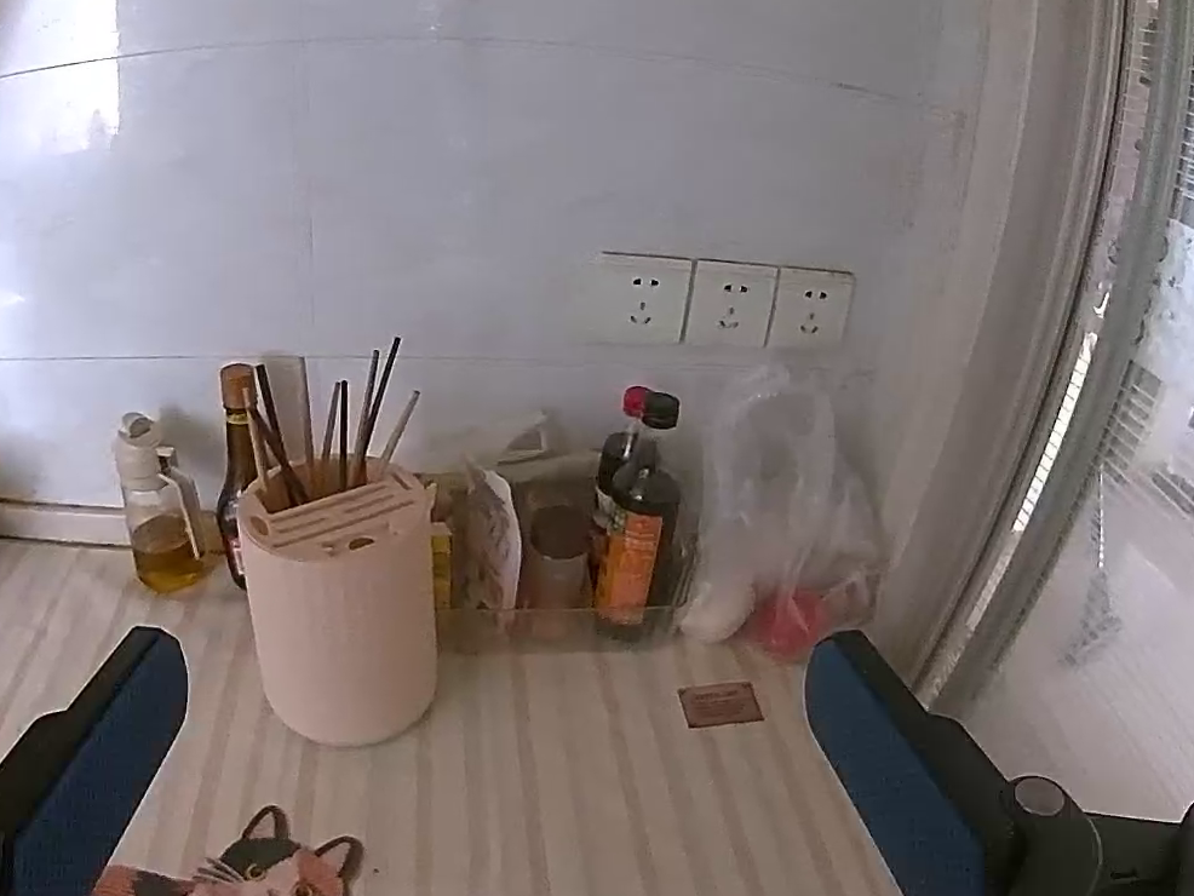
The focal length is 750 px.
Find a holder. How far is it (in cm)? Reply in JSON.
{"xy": [339, 615], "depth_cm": 48.1}
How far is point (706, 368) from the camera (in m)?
0.686
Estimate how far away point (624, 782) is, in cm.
52.9
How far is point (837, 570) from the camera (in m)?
0.636
